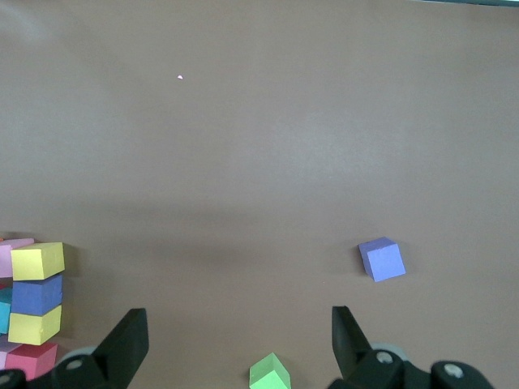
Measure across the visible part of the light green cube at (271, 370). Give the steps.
Physical span ~ 7.5 cm
Edges: (250, 370), (286, 370)
Span in the image = 286 - 250 = 36 px
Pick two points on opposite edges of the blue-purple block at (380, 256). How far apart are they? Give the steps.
Physical span ~ 7.7 cm
Edges: (376, 239), (387, 278)
Span in the image = sqrt((387 - 376)**2 + (278 - 239)**2) = 41 px
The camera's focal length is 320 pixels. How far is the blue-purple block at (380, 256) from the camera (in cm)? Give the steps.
Depth = focal length * physical span / span in the image = 320 * 7.7 / 41 = 60.1 cm
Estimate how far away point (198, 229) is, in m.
0.640
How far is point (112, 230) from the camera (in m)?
0.646
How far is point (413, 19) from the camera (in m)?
0.594
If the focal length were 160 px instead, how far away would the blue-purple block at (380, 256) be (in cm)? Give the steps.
Depth = focal length * physical span / span in the image = 160 * 7.7 / 41 = 30.0 cm
